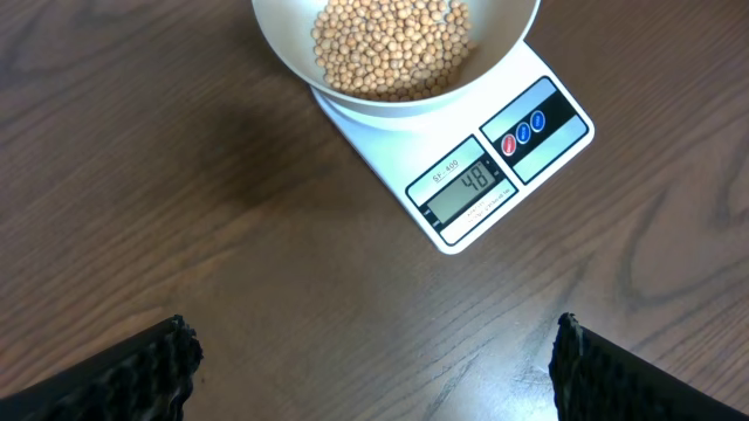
To face the white bowl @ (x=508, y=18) head-on, the hand should translate 8.2 cm to the right and 7.6 cm up.
Along the gripper's pointing direction, the digital scale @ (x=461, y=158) lies ahead of the fingertips by 20.3 cm.
The camera is separated from the white bowl by 23.6 cm.
The lateral shift required before the jaws line up with the digital scale is 6.3 cm to the right.
